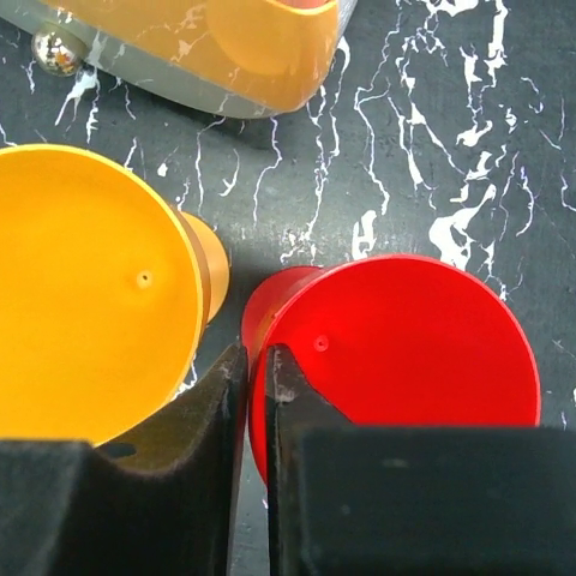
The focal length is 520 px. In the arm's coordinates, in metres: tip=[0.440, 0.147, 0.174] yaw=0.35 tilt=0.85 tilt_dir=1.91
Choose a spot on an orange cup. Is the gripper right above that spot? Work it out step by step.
Orange cup: at (59, 276)
Going straight down, the gripper lands at: (261, 317)
Gap right in the image: about -0.077 m
Gap up in the image: about 0.024 m
Image right, in the arm's axes = (cos(yaw), sin(yaw)) = (cos(0.35), sin(0.35)) = (0.939, 0.343)
Image up, in the arm's axes = (-sin(yaw), cos(yaw)) = (-0.343, 0.939)
Move = gap right * image right + gap up * image up = -0.077 * (0.939, 0.343) + 0.024 * (-0.343, 0.939) = (-0.081, -0.004) m
Target = tip + move = (0.440, 0.147) + (-0.081, -0.004) = (0.359, 0.143) m
Length of the move = sqrt((-0.081)^2 + (-0.004)^2) = 0.081 m
Lined up (within 0.02 m)? 0.081 >= 0.02, so no
